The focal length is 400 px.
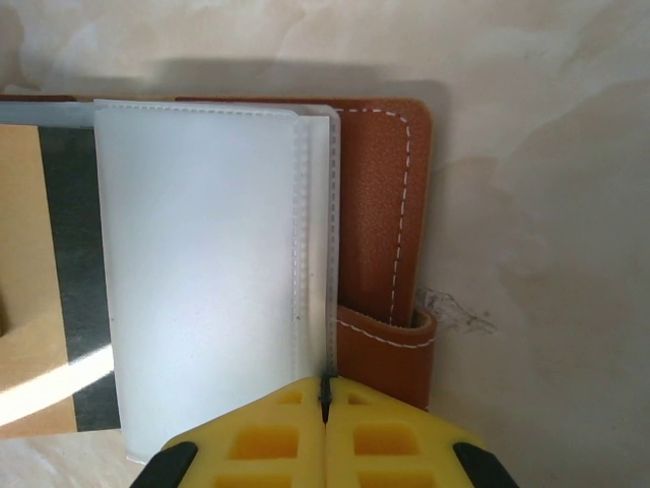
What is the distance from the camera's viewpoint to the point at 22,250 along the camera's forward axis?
3.82 inches

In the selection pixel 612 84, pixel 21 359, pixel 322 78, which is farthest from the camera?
pixel 21 359

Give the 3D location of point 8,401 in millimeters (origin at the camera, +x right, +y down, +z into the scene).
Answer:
(-89, 43, 111)

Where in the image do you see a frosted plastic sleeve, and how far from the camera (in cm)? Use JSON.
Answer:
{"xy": [204, 264], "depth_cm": 8.4}

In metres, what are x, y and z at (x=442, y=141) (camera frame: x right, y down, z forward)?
(0.022, -0.020, 0.075)

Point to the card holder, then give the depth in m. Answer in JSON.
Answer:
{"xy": [381, 203], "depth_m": 0.075}

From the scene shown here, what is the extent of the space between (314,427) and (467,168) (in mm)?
54

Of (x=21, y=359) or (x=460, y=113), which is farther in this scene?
(x=21, y=359)

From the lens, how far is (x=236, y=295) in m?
0.084

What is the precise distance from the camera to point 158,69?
102mm

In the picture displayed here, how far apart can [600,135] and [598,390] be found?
4.5cm

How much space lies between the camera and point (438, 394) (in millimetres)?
87

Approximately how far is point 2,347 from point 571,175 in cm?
13.9

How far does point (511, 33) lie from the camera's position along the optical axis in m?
0.067

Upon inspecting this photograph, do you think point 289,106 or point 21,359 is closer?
point 289,106

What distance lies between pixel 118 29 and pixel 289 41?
5.3 centimetres

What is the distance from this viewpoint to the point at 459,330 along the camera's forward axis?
8.2 centimetres

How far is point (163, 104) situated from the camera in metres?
0.079

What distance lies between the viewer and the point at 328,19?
0.080 m
